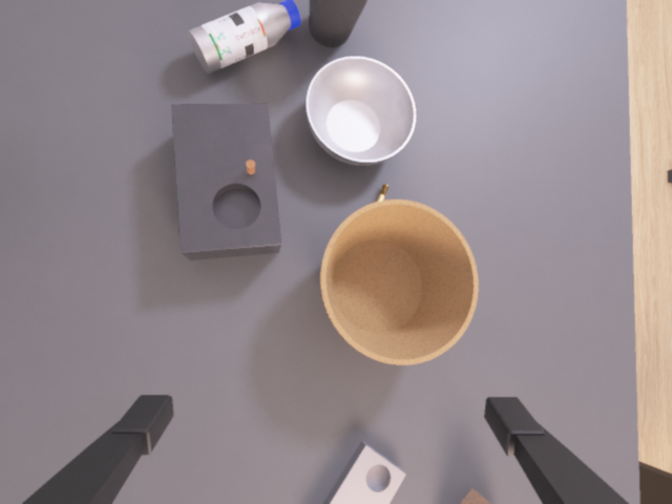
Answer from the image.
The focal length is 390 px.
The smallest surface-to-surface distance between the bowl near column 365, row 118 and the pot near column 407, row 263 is 2.4 inches.
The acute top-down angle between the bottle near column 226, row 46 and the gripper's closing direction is 33 deg.
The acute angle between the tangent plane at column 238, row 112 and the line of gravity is 90 deg.
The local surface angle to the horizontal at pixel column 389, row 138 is 39 deg.
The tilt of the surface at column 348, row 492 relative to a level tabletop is 0 deg.
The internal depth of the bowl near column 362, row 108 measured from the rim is 1.7 inches.
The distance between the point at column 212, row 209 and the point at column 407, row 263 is 9.2 inches.
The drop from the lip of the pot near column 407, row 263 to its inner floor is 3.2 inches.
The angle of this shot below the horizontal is 76 deg.
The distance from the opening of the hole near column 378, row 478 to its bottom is 0.5 inches.
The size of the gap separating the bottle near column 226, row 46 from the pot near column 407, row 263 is 9.3 inches.
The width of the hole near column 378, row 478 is 1.1 inches.
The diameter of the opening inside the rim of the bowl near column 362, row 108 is 4.9 inches.
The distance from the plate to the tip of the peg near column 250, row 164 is 0.7 inches.
